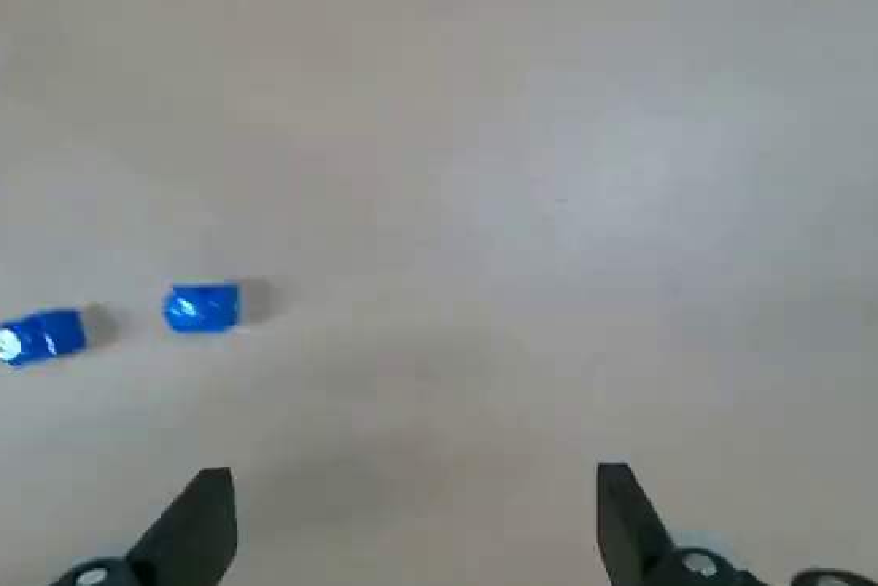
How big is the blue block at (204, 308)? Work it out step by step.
Real size ≈ 4.5 cm
Edges: (164, 308), (237, 308)
Apparent size = 237 - 164 = 73 px
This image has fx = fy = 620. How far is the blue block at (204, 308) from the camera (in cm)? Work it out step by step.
Distance = focal length * real size / apparent size = 620 * 4.5 / 73 = 38.2 cm
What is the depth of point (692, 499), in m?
0.44
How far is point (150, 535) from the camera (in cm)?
10.6
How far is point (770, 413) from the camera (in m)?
0.44
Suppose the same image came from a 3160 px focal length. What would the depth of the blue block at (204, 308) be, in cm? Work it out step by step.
Distance = focal length * real size / apparent size = 3160 * 4.5 / 73 = 194.8 cm
